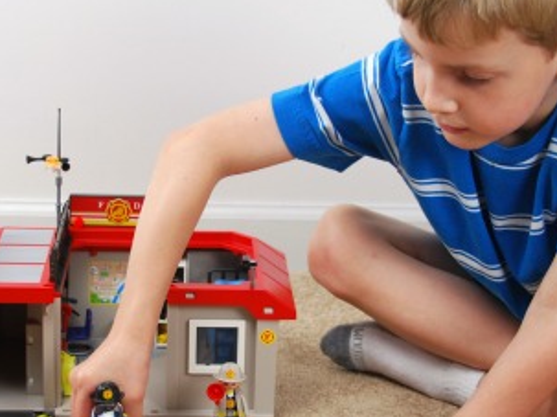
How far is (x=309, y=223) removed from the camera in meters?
1.51

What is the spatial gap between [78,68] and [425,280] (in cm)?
52

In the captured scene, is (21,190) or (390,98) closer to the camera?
(390,98)

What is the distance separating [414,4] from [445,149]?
21cm

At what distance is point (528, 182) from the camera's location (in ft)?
3.27

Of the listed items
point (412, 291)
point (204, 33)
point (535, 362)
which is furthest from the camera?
point (204, 33)

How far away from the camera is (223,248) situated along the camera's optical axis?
1.21 meters

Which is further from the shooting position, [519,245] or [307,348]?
[307,348]

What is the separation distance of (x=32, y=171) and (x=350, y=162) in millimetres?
522

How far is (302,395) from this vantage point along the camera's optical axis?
1.18 meters

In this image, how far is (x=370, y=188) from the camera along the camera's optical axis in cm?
152

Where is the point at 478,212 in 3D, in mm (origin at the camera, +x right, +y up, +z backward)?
(170, -3, -1030)

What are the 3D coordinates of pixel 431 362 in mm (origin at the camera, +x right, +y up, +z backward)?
(150, -152, -1191)

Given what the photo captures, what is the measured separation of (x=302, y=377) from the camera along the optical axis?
1.22 meters

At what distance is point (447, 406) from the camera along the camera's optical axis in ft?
3.85

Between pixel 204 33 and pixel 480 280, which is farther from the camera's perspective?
pixel 204 33

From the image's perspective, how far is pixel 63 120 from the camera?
1443mm

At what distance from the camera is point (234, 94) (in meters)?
1.45

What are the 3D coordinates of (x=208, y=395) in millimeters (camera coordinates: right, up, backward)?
(-62, -166, -1070)

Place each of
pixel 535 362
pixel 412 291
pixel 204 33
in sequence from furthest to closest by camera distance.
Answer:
pixel 204 33 → pixel 412 291 → pixel 535 362

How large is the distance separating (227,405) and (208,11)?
546 mm

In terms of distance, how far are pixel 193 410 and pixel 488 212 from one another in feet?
1.08

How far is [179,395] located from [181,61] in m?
0.47
